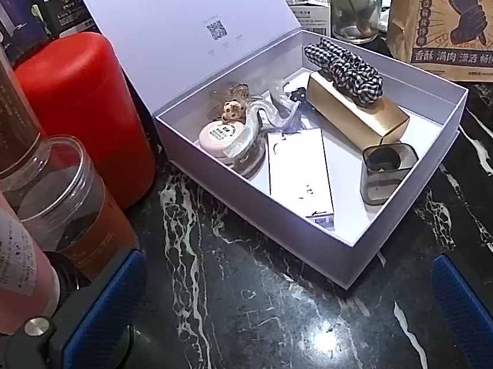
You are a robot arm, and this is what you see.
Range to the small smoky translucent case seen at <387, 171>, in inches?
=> 12.1
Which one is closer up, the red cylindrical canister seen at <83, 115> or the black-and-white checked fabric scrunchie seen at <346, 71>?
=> red cylindrical canister
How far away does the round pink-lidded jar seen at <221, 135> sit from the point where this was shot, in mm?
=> 347
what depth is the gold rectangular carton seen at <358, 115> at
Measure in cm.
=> 32.8
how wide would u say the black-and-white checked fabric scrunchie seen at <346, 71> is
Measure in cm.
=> 3.6
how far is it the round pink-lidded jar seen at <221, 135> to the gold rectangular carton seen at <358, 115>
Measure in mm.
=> 133
